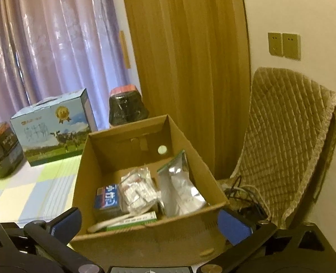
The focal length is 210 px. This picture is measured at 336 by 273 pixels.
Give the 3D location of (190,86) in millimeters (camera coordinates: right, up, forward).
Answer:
(95, 207, 850)

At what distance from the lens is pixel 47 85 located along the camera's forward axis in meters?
1.41

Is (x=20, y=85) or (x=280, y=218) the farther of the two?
(x=20, y=85)

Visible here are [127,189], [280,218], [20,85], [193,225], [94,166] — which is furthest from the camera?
[20,85]

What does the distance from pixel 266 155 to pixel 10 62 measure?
5.852ft

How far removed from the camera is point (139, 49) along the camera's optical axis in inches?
29.14

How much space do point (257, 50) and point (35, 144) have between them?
940mm

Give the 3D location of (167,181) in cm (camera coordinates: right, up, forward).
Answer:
(-0.1, -8.1, 37.8)

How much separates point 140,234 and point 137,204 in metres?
0.16

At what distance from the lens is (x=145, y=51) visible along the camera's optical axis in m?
0.75

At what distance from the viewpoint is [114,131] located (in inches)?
20.22

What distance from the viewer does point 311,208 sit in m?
0.61

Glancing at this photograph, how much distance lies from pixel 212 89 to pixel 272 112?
0.28 meters

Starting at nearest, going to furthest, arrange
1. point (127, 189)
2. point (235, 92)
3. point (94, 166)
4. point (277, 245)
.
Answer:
point (277, 245) → point (127, 189) → point (94, 166) → point (235, 92)

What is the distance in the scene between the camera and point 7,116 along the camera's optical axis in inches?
53.91

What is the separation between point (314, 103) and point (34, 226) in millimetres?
657

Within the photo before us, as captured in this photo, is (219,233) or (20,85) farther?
(20,85)

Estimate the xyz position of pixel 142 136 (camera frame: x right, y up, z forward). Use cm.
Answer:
(-6.4, 0.2, 53.6)

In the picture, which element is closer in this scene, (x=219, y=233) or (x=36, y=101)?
(x=219, y=233)

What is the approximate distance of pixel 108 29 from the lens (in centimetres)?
134.3

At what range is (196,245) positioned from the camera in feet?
0.88

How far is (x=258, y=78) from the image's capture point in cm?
75.1

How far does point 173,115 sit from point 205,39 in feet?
1.14
